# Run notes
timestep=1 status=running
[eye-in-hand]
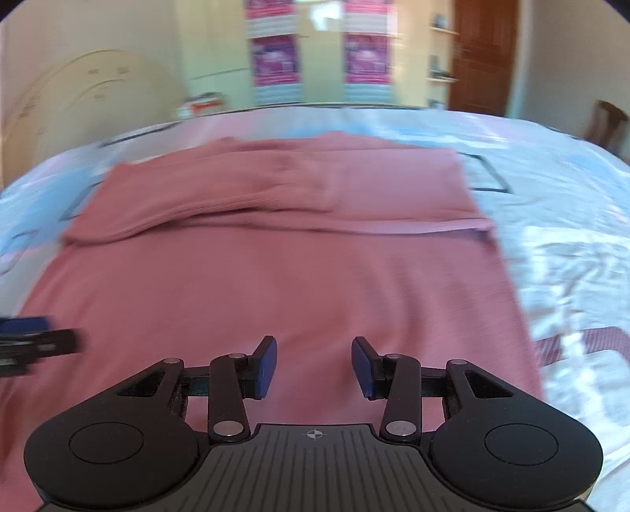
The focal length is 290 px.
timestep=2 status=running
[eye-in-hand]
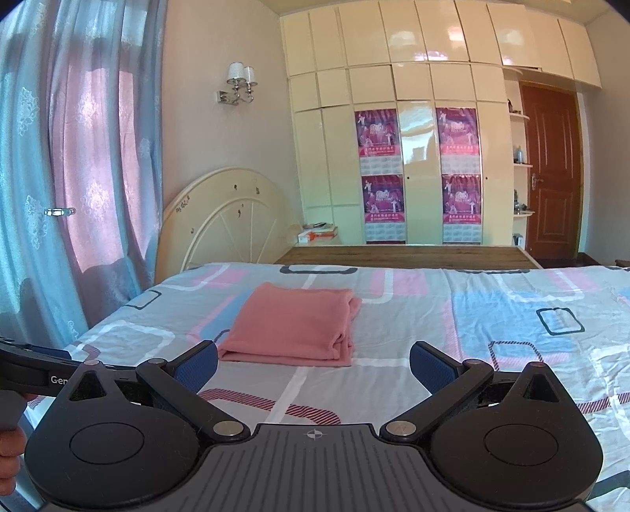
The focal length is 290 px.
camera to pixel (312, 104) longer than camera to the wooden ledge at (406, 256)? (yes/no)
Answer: Yes
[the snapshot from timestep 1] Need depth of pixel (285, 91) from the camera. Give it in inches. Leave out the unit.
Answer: 84.6
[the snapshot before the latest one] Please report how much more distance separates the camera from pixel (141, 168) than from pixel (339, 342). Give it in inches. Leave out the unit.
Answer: 8.4
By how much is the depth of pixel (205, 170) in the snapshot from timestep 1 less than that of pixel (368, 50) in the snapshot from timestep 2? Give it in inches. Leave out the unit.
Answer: 70.7
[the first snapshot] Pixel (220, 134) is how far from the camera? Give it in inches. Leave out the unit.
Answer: 18.5
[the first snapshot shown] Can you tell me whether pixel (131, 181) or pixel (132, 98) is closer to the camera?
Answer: pixel (131, 181)
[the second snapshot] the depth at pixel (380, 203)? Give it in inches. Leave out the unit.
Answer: 106.6
